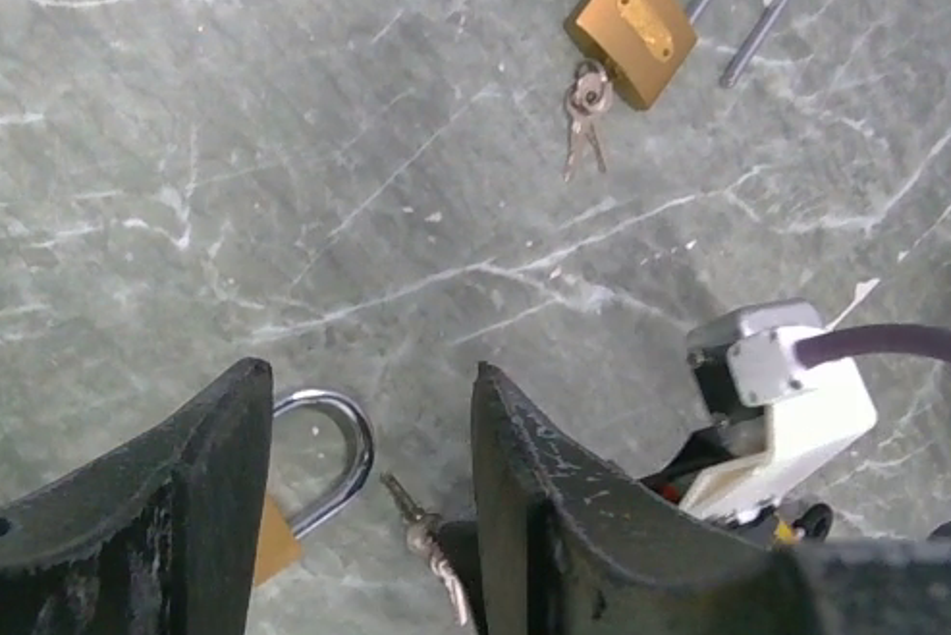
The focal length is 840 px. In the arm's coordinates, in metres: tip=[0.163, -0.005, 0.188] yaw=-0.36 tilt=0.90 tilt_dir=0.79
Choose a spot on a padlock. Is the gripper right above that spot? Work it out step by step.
Padlock: at (633, 31)
Spot straight below the gripper: (171, 283)
Offset right in the picture ≈ 0.202 m
Offset up in the picture ≈ 0.108 m
Picture right, in the arm's axes = (cos(yaw), sin(yaw)) = (cos(-0.36), sin(-0.36)) = (0.936, -0.352)
Picture up, in the arm's axes = (-sin(yaw), cos(yaw)) = (0.352, 0.936)
Move = offset right × picture right + offset up × picture up = 0.202 × (0.936, -0.352) + 0.108 × (0.352, 0.936) = (0.227, 0.030) m
Goal = tip + move = (0.163, -0.005) + (0.227, 0.030) = (0.390, 0.025) m
Distance to move = √(0.227² + 0.030²) = 0.229 m
Lined up (within 0.02 m)? 0.229 ≥ 0.02, so no
